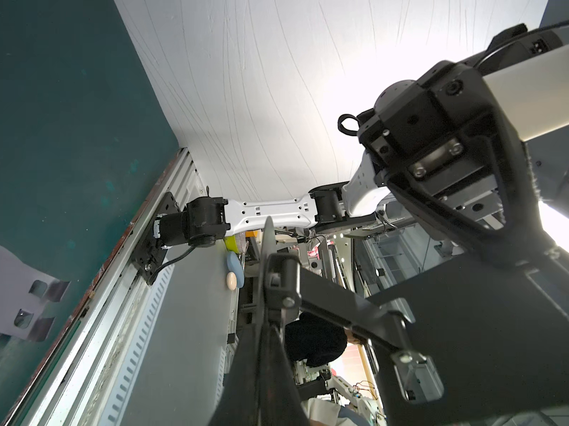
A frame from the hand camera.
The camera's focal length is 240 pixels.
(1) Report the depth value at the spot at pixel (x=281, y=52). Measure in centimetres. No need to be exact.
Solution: The camera is 58 cm from the spot at pixel (x=281, y=52).
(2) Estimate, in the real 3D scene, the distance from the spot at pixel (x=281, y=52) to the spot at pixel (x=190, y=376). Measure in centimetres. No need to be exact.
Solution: Close to 73 cm.
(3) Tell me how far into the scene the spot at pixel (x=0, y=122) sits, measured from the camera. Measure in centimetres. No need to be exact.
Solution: Its depth is about 22 cm.
